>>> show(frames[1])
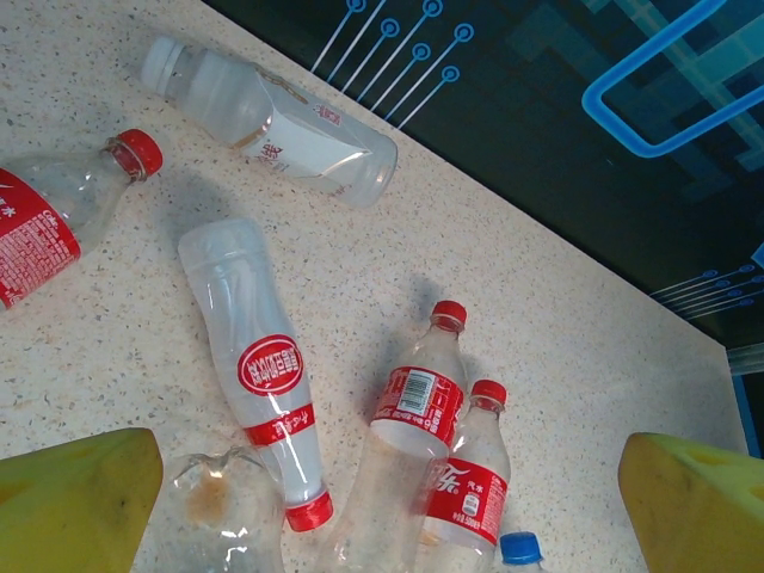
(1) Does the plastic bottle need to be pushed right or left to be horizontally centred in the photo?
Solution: Right
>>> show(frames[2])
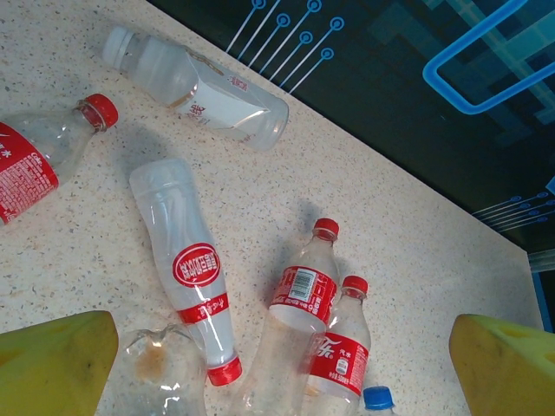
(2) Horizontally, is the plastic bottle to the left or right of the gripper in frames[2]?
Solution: Left
